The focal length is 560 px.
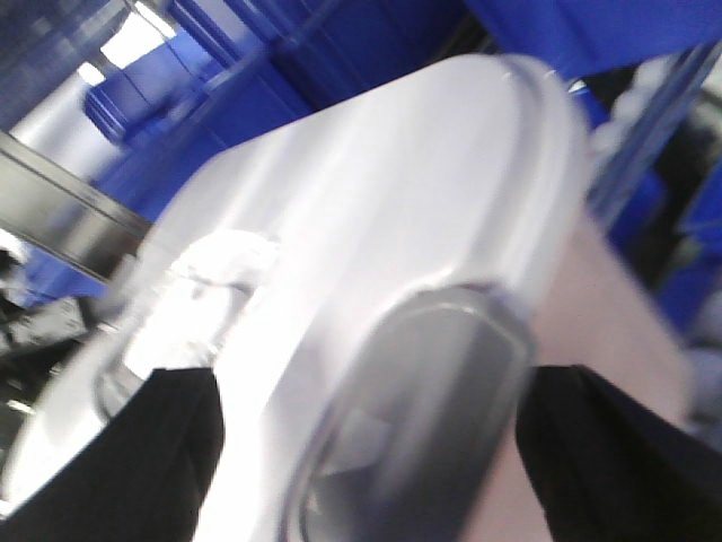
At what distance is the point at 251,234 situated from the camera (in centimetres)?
25.5

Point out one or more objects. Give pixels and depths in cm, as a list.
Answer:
- grey handle (429, 419): 11.6 cm
- lid (372, 192): 19.6 cm

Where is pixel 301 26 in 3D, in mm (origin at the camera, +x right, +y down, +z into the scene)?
(-67, -273, 677)

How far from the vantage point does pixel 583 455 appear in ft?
0.280

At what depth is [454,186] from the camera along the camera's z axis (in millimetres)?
158

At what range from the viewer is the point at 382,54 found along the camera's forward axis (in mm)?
730

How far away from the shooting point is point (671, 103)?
17.90 inches

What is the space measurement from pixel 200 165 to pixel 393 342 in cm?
60.1

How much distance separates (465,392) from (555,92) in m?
0.097

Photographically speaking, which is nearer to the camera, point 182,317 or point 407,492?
point 407,492

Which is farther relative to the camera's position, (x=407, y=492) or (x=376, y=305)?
(x=376, y=305)

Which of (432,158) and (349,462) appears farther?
(432,158)

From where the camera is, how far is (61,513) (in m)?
0.068

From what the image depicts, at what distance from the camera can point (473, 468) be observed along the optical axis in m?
0.108

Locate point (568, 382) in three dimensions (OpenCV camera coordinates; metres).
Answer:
(0.038, 0.023, 0.101)

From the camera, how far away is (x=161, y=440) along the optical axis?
8.5cm

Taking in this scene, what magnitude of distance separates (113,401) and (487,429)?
203 millimetres

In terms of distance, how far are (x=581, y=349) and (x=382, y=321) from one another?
0.212ft
